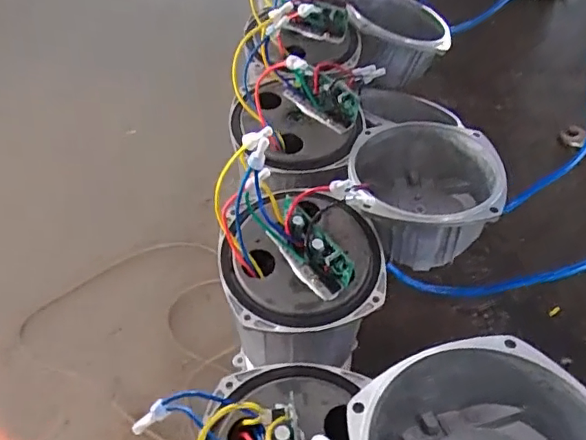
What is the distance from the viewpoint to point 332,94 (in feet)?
1.646

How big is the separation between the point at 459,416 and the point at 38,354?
1447mm

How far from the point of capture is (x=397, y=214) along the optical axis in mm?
419

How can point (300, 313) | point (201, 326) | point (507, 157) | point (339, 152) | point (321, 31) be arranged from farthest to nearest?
point (201, 326), point (507, 157), point (321, 31), point (339, 152), point (300, 313)

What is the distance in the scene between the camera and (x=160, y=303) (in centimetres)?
157.7

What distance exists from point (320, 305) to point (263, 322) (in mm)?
46

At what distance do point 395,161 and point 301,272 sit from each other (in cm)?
17.3

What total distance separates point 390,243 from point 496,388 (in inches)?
5.85

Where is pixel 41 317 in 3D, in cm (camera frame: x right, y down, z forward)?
(-80.6, 31.2, 164.9)

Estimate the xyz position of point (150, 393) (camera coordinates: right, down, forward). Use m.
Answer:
(-0.393, 0.479, 1.417)

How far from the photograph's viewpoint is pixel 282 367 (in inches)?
14.64

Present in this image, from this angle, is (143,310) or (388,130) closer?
(388,130)

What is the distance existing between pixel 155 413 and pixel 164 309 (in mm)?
1295

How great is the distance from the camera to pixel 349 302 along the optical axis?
1.308ft

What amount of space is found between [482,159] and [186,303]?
48.84 inches

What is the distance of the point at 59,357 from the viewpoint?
147.4cm

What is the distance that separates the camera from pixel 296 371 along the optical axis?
36.9 cm

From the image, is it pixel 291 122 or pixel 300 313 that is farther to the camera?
pixel 291 122

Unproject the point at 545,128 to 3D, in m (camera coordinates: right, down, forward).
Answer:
(0.396, -0.143, 0.806)

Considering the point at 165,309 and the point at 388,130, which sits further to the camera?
the point at 165,309

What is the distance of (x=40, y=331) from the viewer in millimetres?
1557

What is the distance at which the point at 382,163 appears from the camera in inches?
19.91

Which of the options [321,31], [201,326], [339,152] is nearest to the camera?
[339,152]
